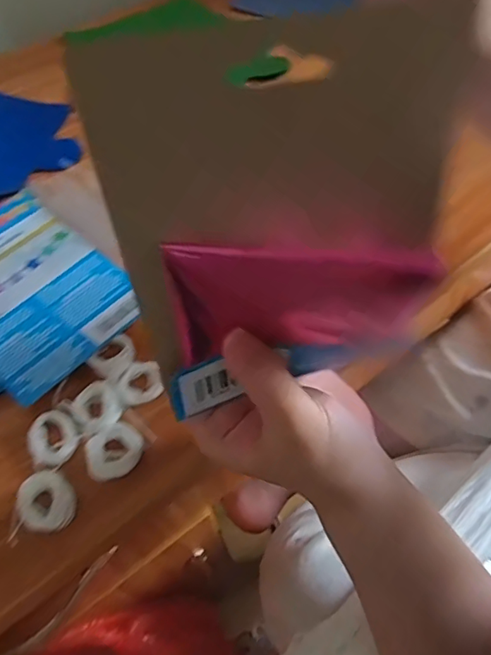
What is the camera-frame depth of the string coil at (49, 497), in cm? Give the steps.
Edge pixels: (45, 469), (45, 533)
True size across the view: about 3.7 cm
Apparent size = 533 - 469 = 64 px
Focal length: about 510 px
Depth = focal length * true size / apparent size = 510 * 3.7 / 64 = 29.5 cm
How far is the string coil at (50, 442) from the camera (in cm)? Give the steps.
Edge pixels: (54, 409), (54, 467)
True size across the view: about 3.6 cm
Apparent size = 467 - 409 = 58 px
Depth = focal length * true size / apparent size = 510 * 3.6 / 58 = 31.7 cm
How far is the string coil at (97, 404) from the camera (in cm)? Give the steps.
Edge pixels: (75, 418), (117, 392)
True size across the view: about 3.1 cm
Apparent size = sqrt((117 - 75)^2 + (418 - 392)^2) = 49 px
Depth = focal length * true size / apparent size = 510 * 3.1 / 49 = 32.3 cm
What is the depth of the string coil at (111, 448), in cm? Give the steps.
Edge pixels: (84, 451), (144, 451)
True size across the view: about 3.6 cm
Apparent size = 144 - 84 = 60 px
Depth = focal length * true size / apparent size = 510 * 3.6 / 60 = 30.6 cm
